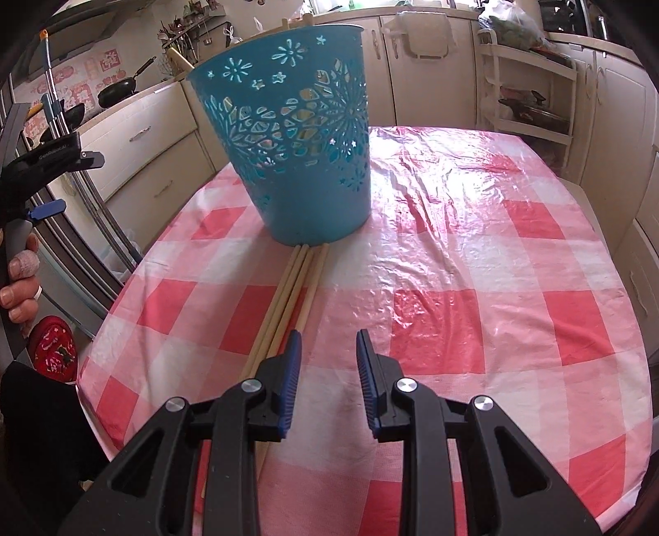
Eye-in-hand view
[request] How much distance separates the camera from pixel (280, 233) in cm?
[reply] 20.5 centimetres
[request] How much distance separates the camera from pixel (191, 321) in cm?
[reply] 17.6 centimetres
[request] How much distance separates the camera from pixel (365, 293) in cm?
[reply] 16.4 centimetres
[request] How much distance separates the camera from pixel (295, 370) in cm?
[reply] 10.0 centimetres
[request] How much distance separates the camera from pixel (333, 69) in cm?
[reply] 10.7 centimetres
